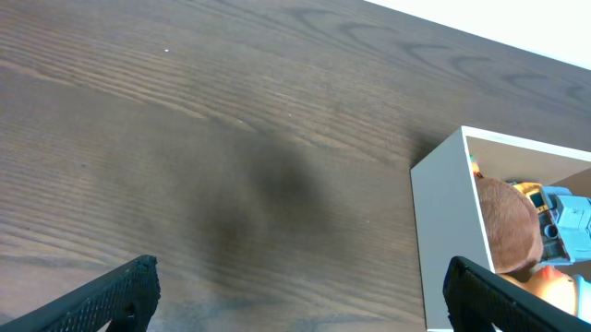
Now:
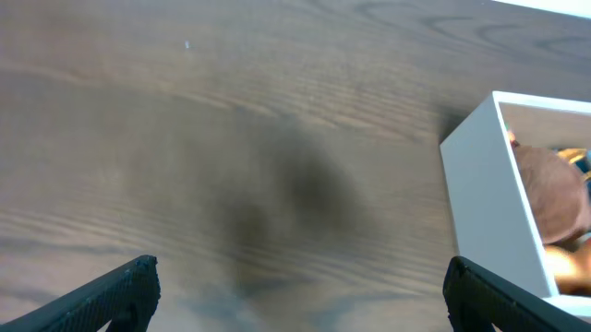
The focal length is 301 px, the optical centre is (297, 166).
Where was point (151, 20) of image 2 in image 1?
[130, 21]
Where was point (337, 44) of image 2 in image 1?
[319, 62]
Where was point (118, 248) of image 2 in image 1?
[76, 262]
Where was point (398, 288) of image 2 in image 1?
[363, 310]
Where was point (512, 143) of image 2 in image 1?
[476, 175]
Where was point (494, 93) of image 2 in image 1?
[463, 127]
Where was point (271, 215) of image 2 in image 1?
[241, 232]
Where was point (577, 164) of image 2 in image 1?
[532, 198]
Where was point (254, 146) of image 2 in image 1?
[229, 160]
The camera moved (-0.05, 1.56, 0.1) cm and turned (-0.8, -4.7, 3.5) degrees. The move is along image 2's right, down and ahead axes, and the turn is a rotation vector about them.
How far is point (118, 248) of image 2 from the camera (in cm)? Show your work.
Same point in image 1: (76, 262)
Lens distortion: small
Without the rotation = (76, 262) rotated by (0.8, 4.7, -3.5) degrees = (118, 264)
Disparity in y = 264 − 248 = 16 px
Pixels from centre = 264 − 166 = 98 px
Depth = (focal length × move down − pixels from centre × move ahead) ÷ disparity = (301 × 1.56 − 98 × 0.1) ÷ 16 = (469.56 − 9.8) ÷ 16 = 459.76 ÷ 16 = 28.7 cm
